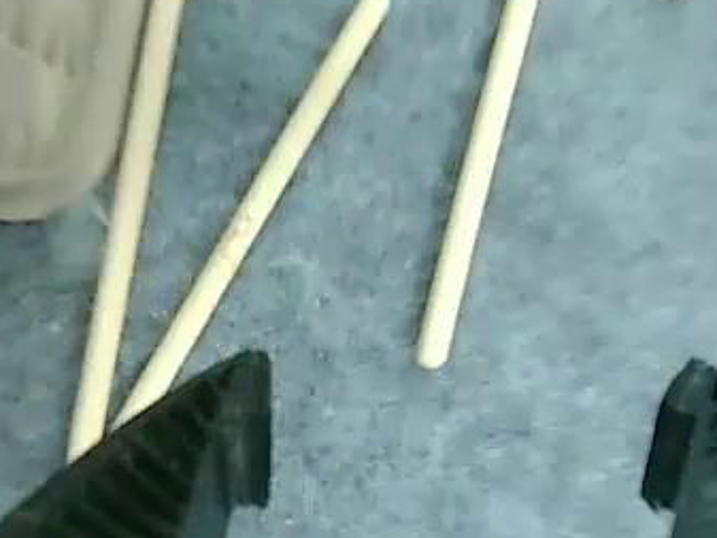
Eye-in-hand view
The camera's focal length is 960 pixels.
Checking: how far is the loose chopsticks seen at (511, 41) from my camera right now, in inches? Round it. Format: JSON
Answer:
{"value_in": 7}
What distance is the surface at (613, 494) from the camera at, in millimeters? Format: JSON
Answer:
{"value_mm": 187}
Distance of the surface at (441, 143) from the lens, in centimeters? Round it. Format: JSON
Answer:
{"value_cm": 18}
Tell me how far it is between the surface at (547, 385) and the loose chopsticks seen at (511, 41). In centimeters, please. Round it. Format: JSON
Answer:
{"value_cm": 7}
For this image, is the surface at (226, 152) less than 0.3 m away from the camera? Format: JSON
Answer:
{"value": true}
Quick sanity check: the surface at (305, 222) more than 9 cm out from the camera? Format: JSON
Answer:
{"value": true}
